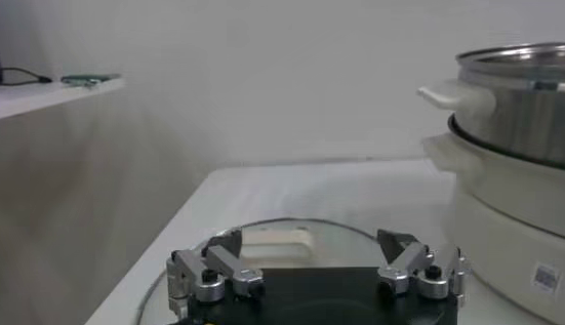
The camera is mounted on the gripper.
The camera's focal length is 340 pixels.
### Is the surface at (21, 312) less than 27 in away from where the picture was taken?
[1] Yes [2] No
2

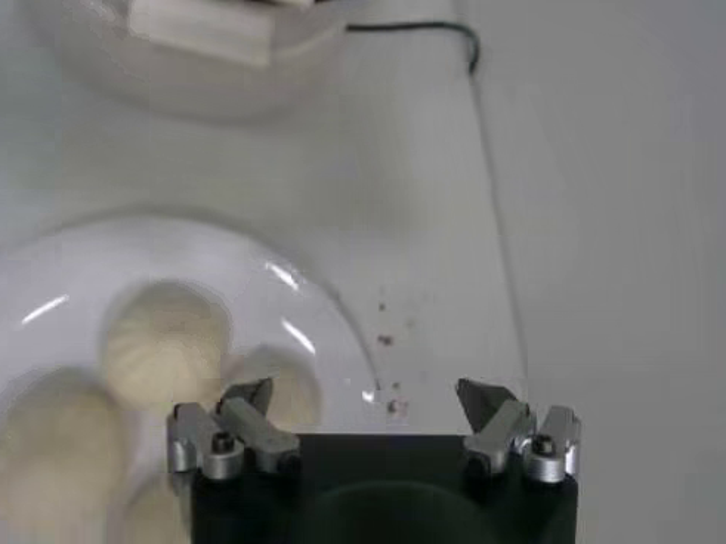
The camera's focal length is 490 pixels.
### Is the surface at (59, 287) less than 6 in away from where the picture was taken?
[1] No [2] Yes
1

